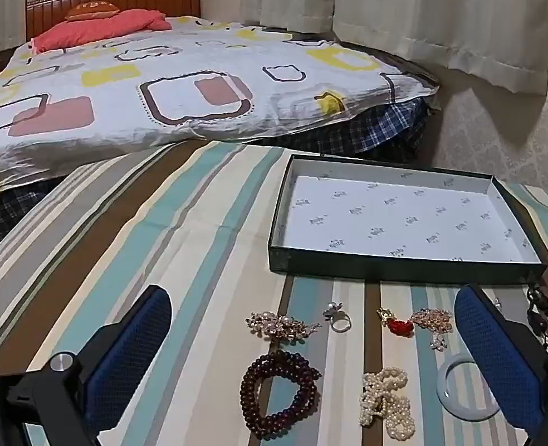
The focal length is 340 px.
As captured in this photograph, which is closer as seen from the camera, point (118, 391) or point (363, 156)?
point (118, 391)

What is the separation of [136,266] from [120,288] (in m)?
0.04

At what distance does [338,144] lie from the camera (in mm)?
942

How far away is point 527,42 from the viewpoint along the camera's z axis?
2.049 ft

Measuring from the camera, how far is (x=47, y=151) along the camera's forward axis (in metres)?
0.52

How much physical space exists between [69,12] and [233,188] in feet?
6.92

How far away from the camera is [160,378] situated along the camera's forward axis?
0.837 feet

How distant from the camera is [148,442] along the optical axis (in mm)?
208

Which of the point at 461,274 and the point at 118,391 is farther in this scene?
the point at 461,274

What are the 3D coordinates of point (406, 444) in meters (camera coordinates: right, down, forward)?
(0.094, 0.172, 0.208)

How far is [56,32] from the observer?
1555 mm

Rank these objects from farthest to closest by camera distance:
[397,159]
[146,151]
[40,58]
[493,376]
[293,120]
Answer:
[40,58] > [397,159] > [293,120] > [146,151] > [493,376]

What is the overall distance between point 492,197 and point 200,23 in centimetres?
221.5

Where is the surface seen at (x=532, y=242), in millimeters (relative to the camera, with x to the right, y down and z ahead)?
(328, 32, 348)

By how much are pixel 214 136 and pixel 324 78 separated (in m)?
0.40

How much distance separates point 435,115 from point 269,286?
102.0 centimetres

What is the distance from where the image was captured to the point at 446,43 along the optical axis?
2.841ft

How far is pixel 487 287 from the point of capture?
0.33m

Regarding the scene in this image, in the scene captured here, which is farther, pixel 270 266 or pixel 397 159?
pixel 397 159

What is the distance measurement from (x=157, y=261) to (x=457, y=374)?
323 mm

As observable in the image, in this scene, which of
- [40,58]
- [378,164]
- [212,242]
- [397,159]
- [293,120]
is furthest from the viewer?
[40,58]

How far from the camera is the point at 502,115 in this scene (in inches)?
33.61

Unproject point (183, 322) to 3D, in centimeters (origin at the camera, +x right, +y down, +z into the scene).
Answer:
(-8.5, 9.3, 30.4)
